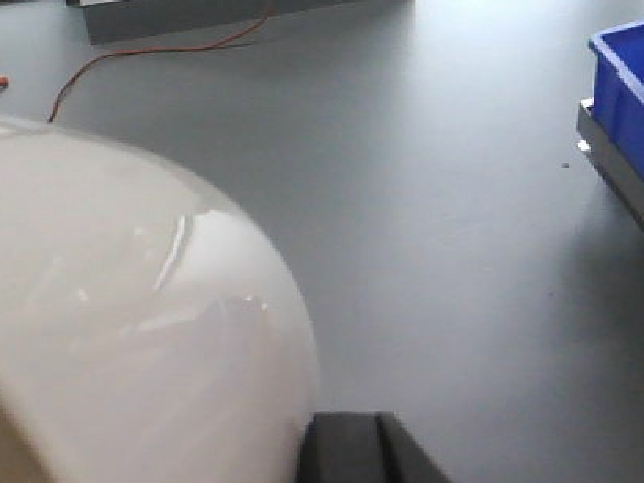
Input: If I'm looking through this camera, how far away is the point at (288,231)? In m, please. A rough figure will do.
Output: ~1.6 m
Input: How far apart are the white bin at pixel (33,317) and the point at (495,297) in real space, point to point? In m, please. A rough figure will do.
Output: ~1.4 m
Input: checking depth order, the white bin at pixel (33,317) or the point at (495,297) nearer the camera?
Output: The white bin at pixel (33,317)
